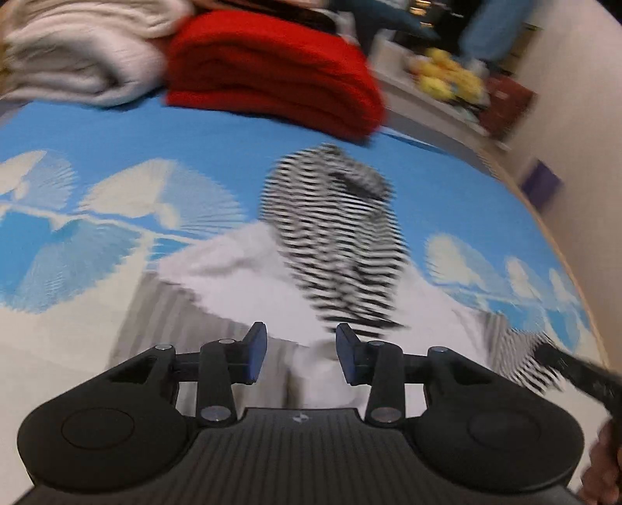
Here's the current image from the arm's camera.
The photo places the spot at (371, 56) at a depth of 711 millimetres.
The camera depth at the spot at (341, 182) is 525 millimetres.
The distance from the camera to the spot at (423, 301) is 422 millimetres.
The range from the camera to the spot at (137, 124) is 498 millimetres.
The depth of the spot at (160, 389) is 67 millimetres.
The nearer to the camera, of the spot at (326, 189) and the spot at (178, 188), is the spot at (178, 188).
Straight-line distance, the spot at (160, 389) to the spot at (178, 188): 413 millimetres.
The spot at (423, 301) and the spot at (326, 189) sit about 250 millimetres from each other.
